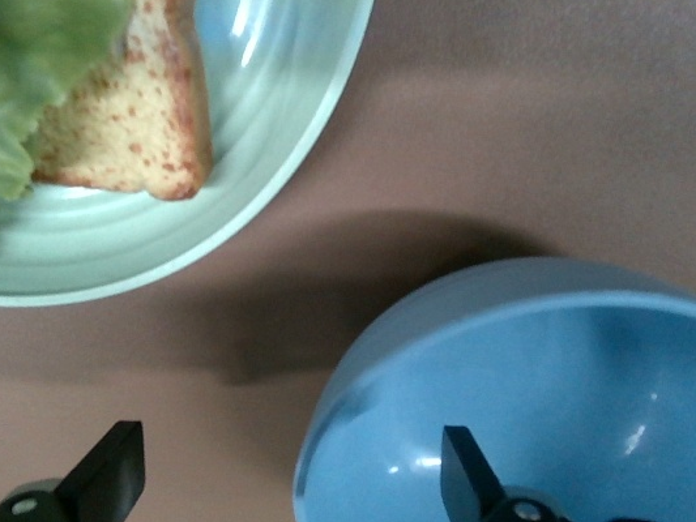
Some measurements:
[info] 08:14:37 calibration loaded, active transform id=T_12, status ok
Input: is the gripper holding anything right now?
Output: no, nothing between the fingers
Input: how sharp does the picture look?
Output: a bit soft and grainy
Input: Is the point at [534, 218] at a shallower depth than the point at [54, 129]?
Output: Nope.
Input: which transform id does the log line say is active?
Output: the active transform id is T_12.
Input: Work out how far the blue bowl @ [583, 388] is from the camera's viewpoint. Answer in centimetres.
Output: About 18 centimetres.
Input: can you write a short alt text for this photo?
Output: a robot gripper over a blue bowl, next to a pale green plate with bread and lettuce on it.
